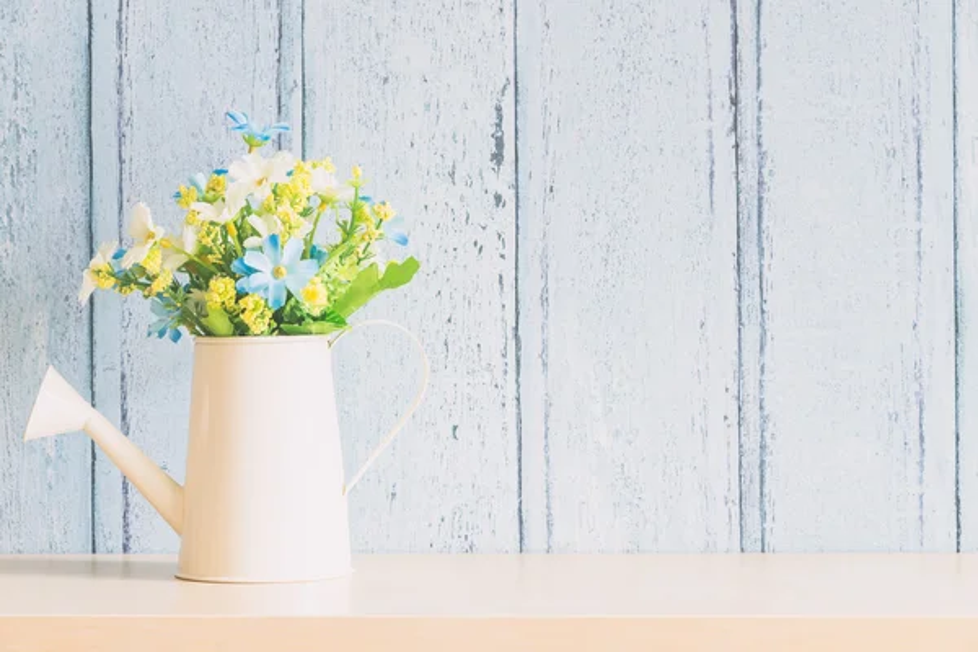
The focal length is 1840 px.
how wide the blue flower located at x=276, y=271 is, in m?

Roughly 0.05 m

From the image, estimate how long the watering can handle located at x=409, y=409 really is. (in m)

Roughly 0.11 m

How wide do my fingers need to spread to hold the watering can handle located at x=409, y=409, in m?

Roughly 0.06 m

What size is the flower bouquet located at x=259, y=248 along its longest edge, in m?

Roughly 0.19 m

